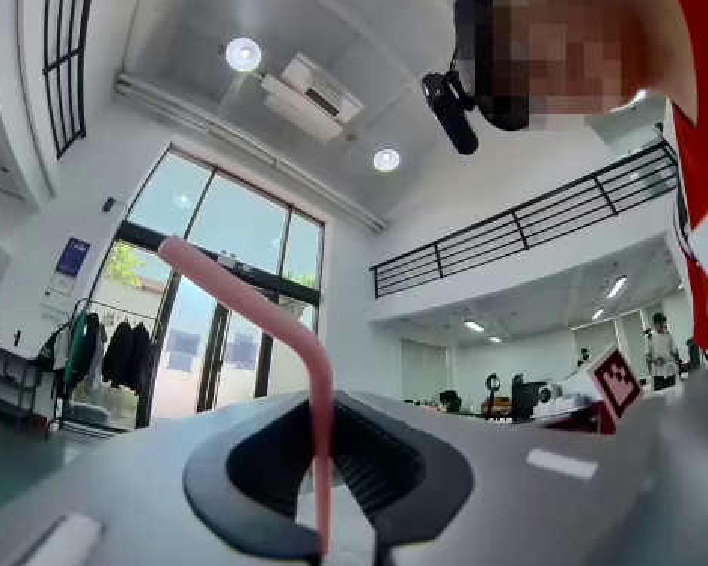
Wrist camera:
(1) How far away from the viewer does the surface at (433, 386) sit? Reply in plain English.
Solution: The estimated depth of the surface at (433, 386) from the camera is 601.4 centimetres.
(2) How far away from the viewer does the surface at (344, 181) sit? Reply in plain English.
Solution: The estimated depth of the surface at (344, 181) from the camera is 508.3 centimetres.
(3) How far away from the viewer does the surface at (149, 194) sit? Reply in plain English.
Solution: The estimated depth of the surface at (149, 194) from the camera is 239.8 centimetres.
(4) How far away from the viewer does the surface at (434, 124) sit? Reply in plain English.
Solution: The estimated depth of the surface at (434, 124) from the camera is 427.5 centimetres.
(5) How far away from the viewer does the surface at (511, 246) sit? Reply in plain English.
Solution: The estimated depth of the surface at (511, 246) from the camera is 347.0 centimetres.
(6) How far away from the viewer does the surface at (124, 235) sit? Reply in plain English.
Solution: The estimated depth of the surface at (124, 235) from the camera is 203.2 centimetres.
